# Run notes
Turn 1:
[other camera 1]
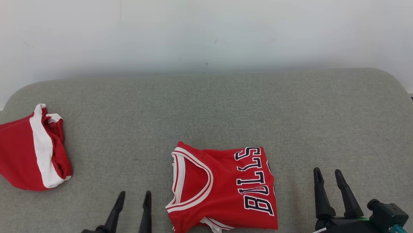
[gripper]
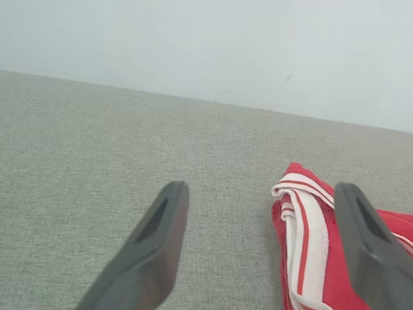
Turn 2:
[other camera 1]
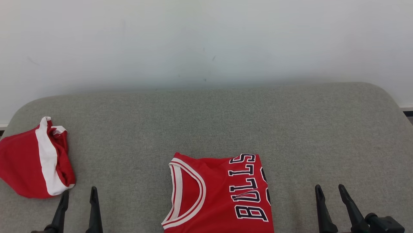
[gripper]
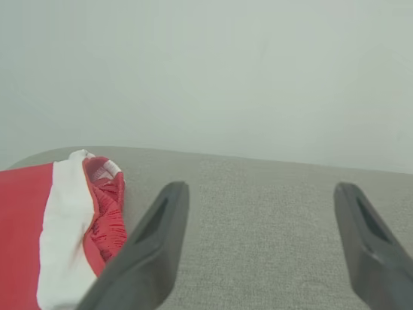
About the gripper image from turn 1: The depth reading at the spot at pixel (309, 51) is 633 millimeters.
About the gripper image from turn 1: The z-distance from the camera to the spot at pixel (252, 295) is 217 millimeters.
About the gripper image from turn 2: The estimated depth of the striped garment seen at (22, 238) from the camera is 276 millimeters.
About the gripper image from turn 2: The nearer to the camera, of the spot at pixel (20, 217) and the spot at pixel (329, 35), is the spot at pixel (20, 217).
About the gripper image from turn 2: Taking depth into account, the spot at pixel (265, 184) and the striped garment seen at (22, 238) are 247 millimeters apart.
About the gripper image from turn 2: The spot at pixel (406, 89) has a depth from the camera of 600 millimeters.
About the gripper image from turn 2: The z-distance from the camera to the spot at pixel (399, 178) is 445 millimeters.
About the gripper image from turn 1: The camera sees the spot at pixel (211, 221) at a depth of 264 millimeters.
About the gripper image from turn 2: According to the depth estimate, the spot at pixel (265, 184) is 416 millimeters from the camera.
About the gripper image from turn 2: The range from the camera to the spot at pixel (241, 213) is 355 millimeters.
